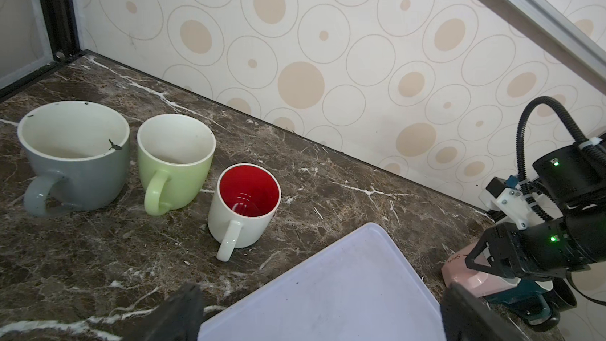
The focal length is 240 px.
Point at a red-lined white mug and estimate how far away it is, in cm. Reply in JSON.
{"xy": [246, 206], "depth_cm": 38.7}
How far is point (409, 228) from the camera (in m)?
0.555
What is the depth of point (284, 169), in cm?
49.1
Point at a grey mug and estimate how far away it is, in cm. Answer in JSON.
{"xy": [77, 168], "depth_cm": 23.0}
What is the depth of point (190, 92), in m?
0.523
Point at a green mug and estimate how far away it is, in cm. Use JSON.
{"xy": [175, 168], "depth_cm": 27.0}
